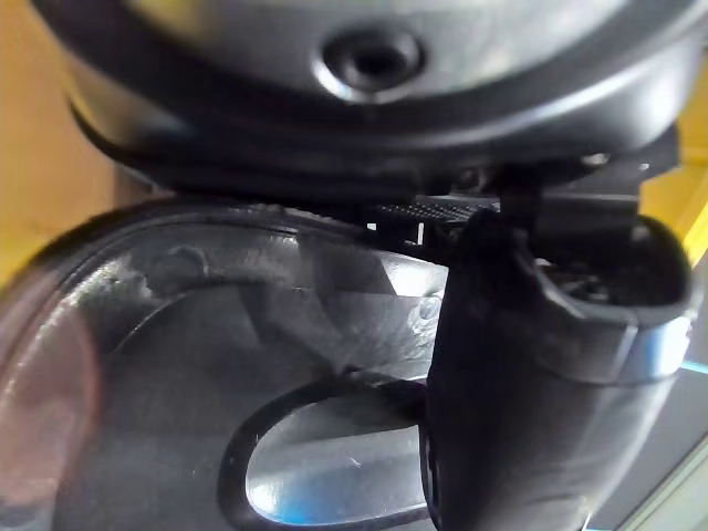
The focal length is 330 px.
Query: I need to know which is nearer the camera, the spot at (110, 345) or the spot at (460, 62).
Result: spot at (460, 62)
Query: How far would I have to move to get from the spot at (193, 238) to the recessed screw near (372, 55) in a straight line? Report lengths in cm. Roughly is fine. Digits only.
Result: 5
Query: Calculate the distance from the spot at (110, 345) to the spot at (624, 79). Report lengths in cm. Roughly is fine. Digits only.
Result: 10
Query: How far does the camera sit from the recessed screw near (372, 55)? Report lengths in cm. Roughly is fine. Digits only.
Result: 4
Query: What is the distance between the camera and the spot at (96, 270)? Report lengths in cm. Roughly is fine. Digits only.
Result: 7
